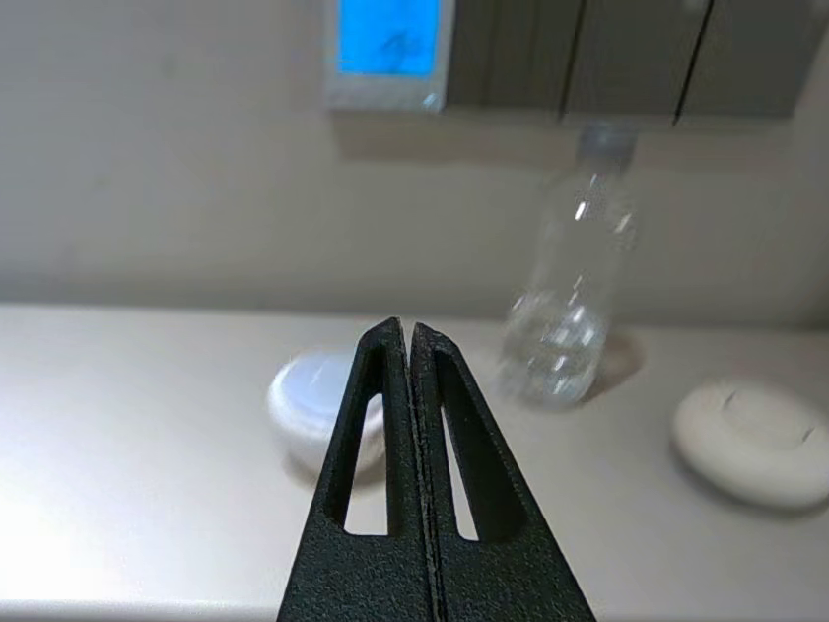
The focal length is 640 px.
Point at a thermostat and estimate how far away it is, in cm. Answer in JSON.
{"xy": [386, 33], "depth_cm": 43.2}
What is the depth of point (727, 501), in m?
0.400
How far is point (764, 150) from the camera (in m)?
0.477
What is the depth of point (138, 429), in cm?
42.4
